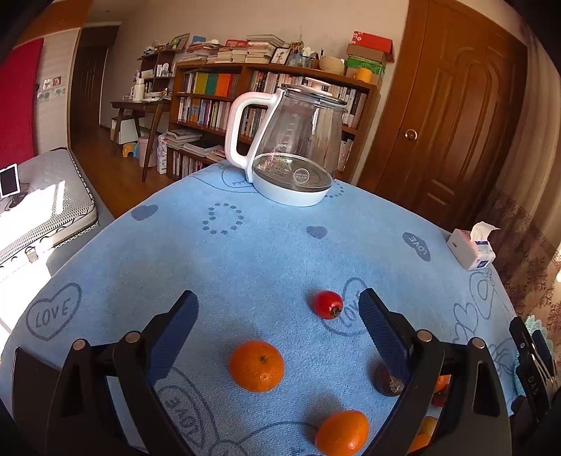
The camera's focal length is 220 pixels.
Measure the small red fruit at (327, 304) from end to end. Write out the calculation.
Physical size ~ 2.8 cm
Edges: (325, 319), (330, 290)
Apparent size = sqrt((330 - 325)**2 + (319 - 290)**2) = 29 px
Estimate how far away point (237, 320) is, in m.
0.18
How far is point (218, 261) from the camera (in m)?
0.22
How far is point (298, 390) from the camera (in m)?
0.14
